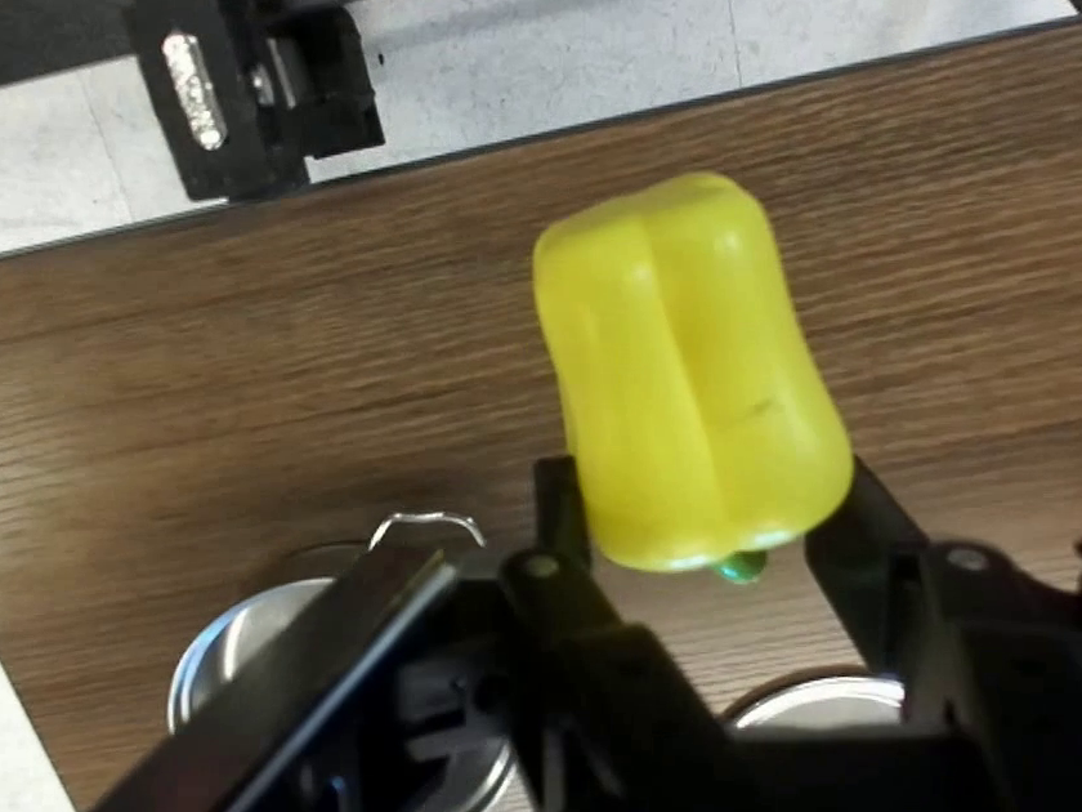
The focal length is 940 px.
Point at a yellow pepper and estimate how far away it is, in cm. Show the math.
Pixel: (683, 352)
Endpoints: (623, 196), (750, 576)
Apparent size = √((750 − 623)² + (576 − 196)²) = 401 px
True size ≈ 6.6 cm
Depth = focal length × true size / apparent size = 940 × 6.6 / 401 = 15.5 cm
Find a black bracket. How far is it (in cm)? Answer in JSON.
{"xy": [235, 145], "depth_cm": 21.6}
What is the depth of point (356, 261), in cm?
25.4
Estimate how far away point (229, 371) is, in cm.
26.6
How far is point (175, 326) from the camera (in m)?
0.260
